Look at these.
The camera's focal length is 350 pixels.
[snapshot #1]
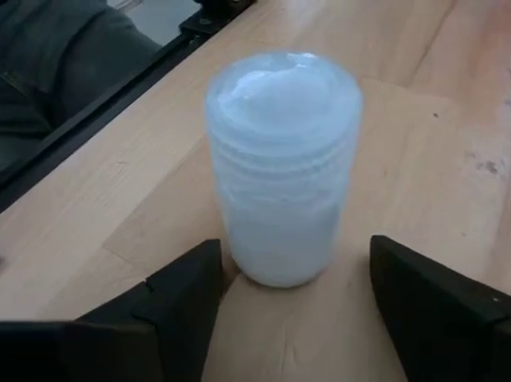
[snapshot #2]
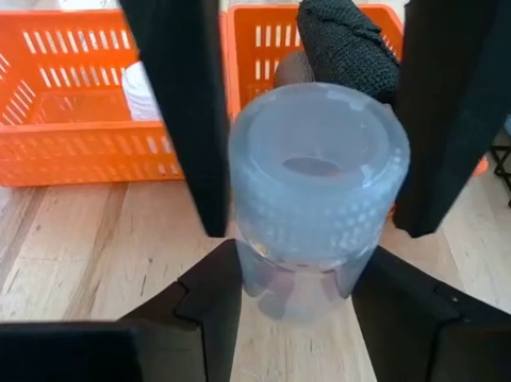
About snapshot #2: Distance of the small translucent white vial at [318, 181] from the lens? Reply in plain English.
About 2.4 inches from the camera.

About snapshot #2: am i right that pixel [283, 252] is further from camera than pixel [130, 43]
no

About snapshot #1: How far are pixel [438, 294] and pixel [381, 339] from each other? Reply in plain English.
~1.0 inches

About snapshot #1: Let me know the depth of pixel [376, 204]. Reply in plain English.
I'd say 4.2 inches.

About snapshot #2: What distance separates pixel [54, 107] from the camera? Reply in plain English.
9.8 inches.

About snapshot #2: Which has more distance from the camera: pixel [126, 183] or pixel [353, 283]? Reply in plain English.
That would be pixel [126, 183].

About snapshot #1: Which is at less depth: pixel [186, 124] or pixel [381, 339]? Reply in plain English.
Going with pixel [381, 339].

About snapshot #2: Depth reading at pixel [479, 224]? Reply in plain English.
7.8 inches or so.

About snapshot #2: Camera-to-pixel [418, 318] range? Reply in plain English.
About 2.5 inches from the camera.

